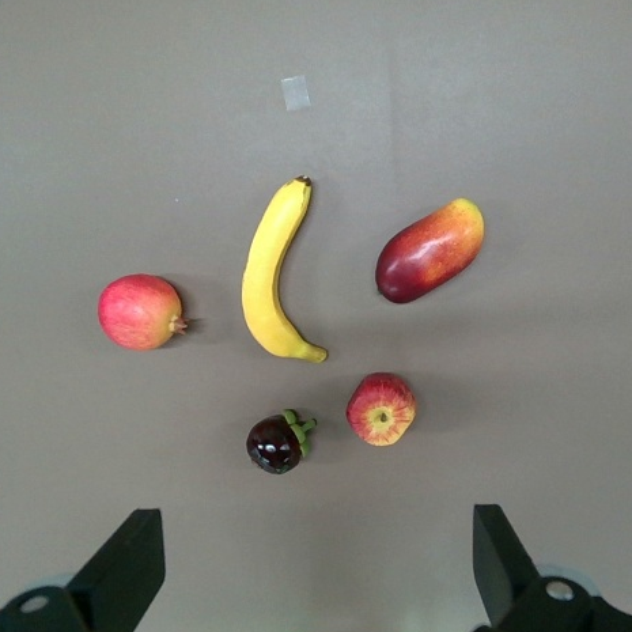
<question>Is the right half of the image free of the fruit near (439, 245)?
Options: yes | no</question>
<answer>no</answer>
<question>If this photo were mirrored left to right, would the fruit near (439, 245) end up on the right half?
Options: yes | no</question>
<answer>no</answer>
